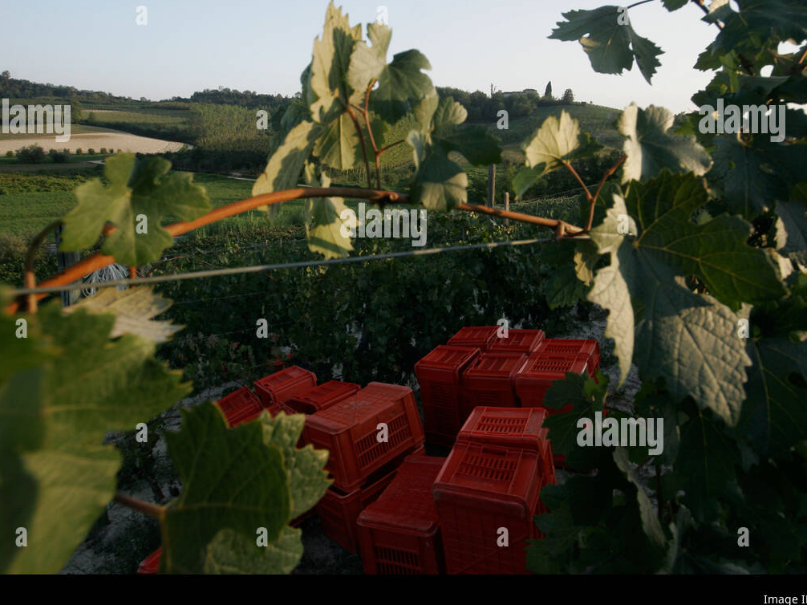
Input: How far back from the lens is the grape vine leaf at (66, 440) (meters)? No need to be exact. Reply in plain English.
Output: Roughly 0.39 metres.
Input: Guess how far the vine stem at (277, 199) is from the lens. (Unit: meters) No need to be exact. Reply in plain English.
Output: The depth is 0.55 metres.
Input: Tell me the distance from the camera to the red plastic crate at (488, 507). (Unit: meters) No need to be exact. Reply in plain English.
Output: It's roughly 1.72 metres from the lens.
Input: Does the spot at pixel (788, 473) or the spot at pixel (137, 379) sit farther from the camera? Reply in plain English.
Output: The spot at pixel (788, 473) sits farther back.
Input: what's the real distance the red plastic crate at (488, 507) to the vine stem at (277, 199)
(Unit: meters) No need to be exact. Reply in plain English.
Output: They're about 1.42 metres apart.
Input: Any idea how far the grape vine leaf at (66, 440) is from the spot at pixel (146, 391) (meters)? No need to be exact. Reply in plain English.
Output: About 0.05 metres.
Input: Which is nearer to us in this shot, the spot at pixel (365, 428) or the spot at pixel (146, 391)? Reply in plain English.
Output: I'd say the spot at pixel (146, 391).
